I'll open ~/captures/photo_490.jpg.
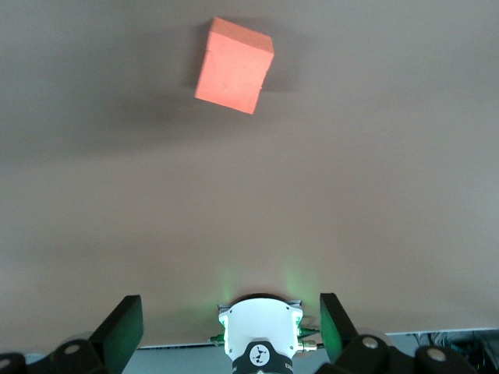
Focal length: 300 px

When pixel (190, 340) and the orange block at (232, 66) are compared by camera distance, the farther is pixel (190, 340).
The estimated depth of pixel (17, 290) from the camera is 63.6cm.
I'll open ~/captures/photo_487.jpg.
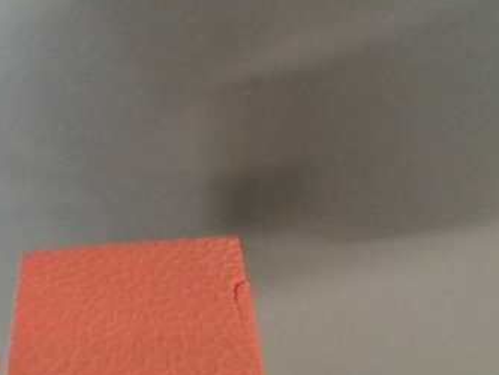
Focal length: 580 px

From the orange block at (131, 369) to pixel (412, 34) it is 12.5cm.
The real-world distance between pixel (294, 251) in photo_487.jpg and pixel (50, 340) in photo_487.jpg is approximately 13.4cm.
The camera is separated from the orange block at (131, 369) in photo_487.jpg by 11.8cm.
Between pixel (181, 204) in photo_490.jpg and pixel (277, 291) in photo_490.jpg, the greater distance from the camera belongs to pixel (277, 291) in photo_490.jpg.
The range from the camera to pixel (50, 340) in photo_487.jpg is 12.2cm.
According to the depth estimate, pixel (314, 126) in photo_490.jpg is 37.8cm from the camera.
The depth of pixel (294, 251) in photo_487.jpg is 24.1cm.
